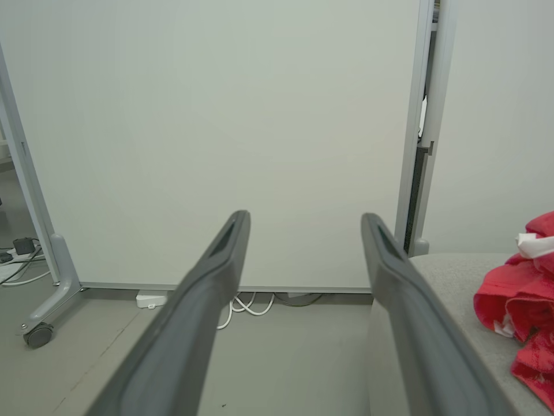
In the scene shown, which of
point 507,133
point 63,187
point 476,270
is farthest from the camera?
point 63,187

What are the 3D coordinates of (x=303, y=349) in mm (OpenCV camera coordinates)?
(68, 366, 723)

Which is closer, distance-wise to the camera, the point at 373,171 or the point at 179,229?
the point at 373,171

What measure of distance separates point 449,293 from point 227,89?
1.975 ft

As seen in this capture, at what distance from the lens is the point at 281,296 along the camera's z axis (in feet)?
2.969

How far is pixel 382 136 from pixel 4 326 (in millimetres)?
1199

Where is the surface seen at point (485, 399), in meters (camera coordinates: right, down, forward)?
(0.038, 0.035, 0.046)

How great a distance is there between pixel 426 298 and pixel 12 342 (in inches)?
44.14

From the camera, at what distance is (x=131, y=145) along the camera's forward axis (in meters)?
0.740

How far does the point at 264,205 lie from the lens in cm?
75.3

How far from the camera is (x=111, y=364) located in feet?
2.344

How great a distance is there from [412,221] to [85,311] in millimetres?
1017

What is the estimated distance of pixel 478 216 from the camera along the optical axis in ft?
2.240

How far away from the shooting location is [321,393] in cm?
61.2

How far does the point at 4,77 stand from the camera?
719 mm

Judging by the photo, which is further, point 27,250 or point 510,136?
point 27,250

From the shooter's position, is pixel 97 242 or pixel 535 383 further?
pixel 97 242

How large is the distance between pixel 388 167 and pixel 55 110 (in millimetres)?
834

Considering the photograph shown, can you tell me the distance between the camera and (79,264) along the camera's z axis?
2.976ft

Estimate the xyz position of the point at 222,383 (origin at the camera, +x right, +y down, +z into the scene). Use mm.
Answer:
(-125, 404, 657)

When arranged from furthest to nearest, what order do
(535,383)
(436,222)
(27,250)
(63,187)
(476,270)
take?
(27,250) → (63,187) → (436,222) → (476,270) → (535,383)

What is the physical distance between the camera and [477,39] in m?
0.538

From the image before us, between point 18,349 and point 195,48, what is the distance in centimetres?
90.4
